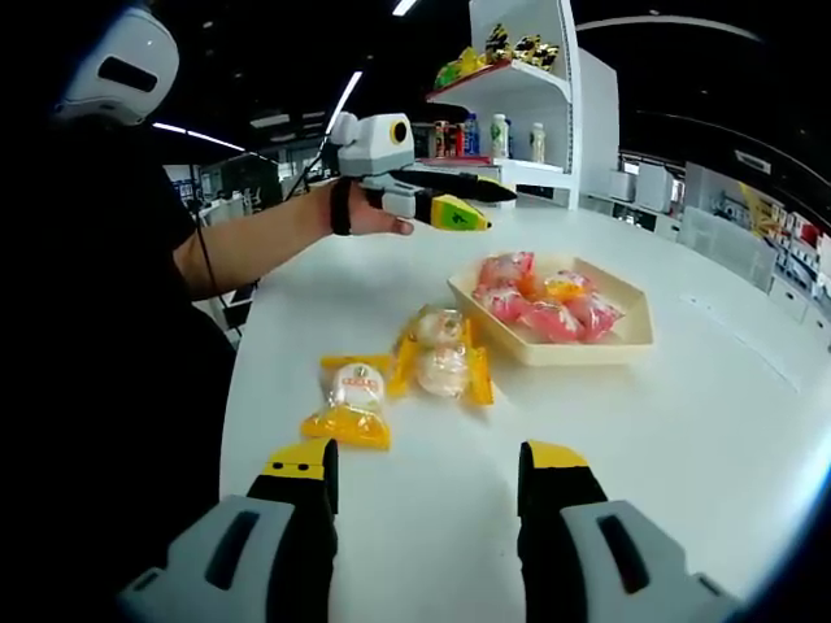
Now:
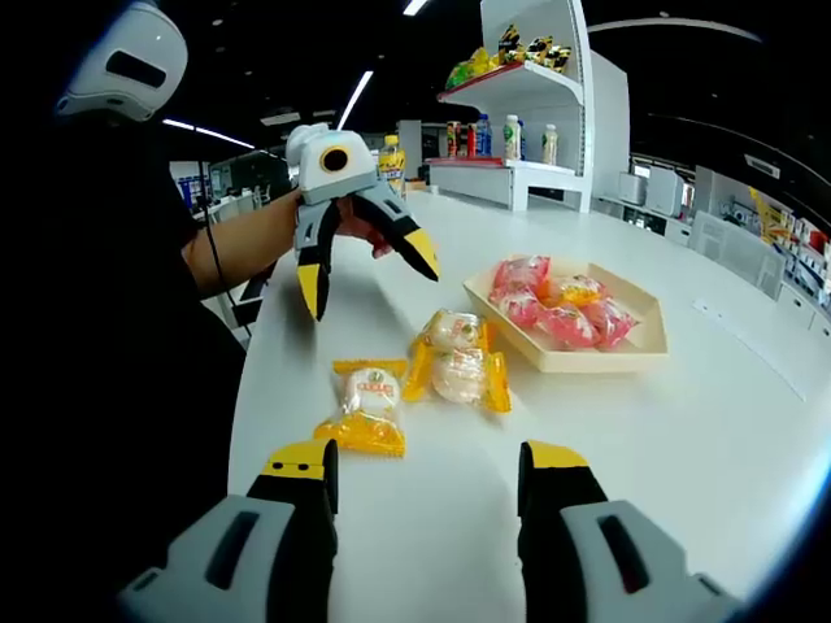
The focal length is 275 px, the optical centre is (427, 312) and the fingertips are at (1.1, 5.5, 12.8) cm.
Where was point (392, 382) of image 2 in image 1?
[376, 377]
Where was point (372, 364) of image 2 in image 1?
[357, 359]
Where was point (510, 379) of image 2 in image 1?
[493, 372]
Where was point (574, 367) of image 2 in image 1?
[558, 360]
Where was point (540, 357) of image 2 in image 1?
[524, 351]
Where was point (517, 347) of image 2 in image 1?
[500, 341]
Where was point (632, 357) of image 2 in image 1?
[618, 349]
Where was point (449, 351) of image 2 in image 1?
[433, 346]
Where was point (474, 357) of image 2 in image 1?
[457, 351]
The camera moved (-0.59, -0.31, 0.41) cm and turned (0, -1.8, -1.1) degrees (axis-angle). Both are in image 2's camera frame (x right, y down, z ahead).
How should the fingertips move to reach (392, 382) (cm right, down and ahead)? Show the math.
Match in image 1: (376, 377)
Lens distortion: small
With the camera's turn undone = (376, 377) rotated by (0, 1.8, 1.1) degrees = (384, 376)
Shift in x = 384 − 392 = -8 px, too small to triangulate
Estimated depth ≈ 16.6 cm
Right of the camera ≈ -2.2 cm
Down from the camera ≈ 4.4 cm
Offset = (right, down, depth) − fingertips = (-2.2, 4.4, 16.6) − (1.1, 5.5, 12.8) = (-3.3, -1.1, 3.8) cm
Between the fingers? no
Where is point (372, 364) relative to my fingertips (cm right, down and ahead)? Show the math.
Match in image 1: (357, 359)
Lens distortion: small
With the camera's turn undone = (357, 359) rotated by (0, 1.8, 1.1) degrees = (365, 357)
Shift in x = 365 − 372 = -7 px, too small to triangulate
Estimated depth ≈ 18.1 cm
Right of the camera = (x − centre x) × depth / focal length = (372 − 427) × 18.1 / 275 = -3.6 cm
Down from the camera = (y − centre y) × depth / focal length = (364 − 312) × 18.1 / 275 = 3.4 cm
Offset = (right, down, depth) − fingertips = (-3.6, 3.4, 18.1) − (1.1, 5.5, 12.8) = (-4.7, -2.1, 5.3) cm
Between the fingers? no
